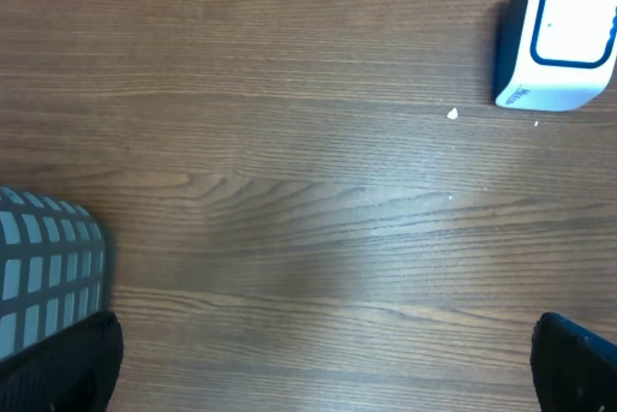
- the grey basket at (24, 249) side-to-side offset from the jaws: left by 197 mm
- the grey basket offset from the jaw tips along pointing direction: 144 mm
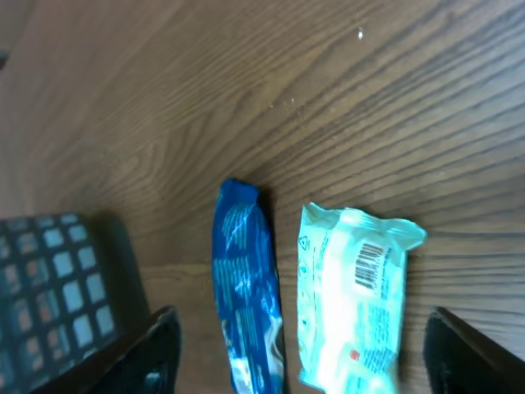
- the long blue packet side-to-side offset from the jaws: left by 42 mm
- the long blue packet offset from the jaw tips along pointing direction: 140 mm
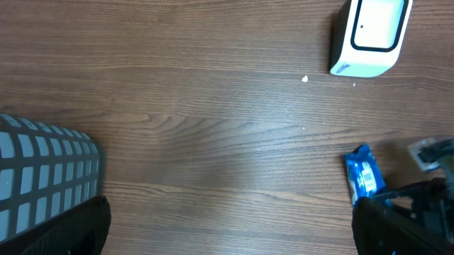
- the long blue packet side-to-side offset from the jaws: right by 225 mm
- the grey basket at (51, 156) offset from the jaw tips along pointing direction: 145 mm
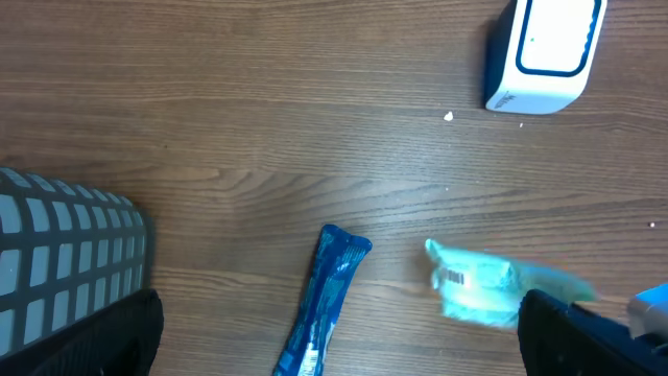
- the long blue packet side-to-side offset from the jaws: right by 10 mm
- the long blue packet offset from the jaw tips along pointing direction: 238 mm
